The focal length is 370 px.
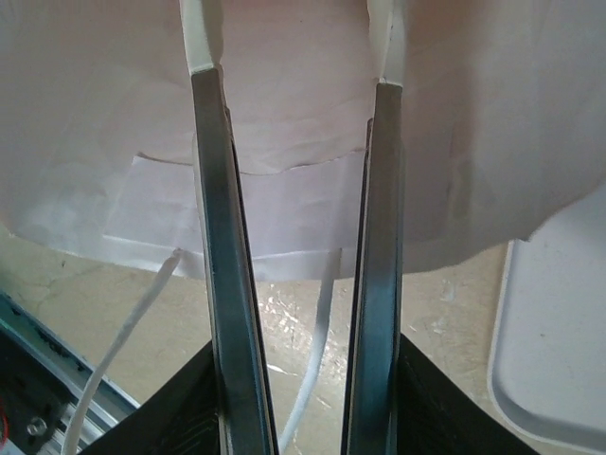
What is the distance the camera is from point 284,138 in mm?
238

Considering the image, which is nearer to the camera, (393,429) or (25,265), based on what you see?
(393,429)

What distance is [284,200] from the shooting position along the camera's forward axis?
0.794ft

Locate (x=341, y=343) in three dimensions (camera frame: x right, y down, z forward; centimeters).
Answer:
(2.6, 8.0, 25.2)

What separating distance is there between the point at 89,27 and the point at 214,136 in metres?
0.236

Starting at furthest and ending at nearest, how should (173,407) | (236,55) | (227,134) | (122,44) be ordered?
(122,44)
(236,55)
(227,134)
(173,407)

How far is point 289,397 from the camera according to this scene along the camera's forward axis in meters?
0.265

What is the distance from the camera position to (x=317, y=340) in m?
0.256

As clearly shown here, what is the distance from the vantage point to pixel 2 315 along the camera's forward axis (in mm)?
332

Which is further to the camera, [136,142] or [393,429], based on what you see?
[136,142]

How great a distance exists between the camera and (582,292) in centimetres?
21.1

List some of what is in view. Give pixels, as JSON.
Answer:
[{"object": "cord handle", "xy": [136, 313]}]

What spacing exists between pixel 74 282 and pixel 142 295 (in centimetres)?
6.7

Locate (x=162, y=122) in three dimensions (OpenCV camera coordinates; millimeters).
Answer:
(-99, -72, 259)

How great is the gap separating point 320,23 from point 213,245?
19.5cm

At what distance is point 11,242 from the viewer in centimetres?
31.9

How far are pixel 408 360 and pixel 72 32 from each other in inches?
12.07

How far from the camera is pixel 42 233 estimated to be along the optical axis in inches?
11.33
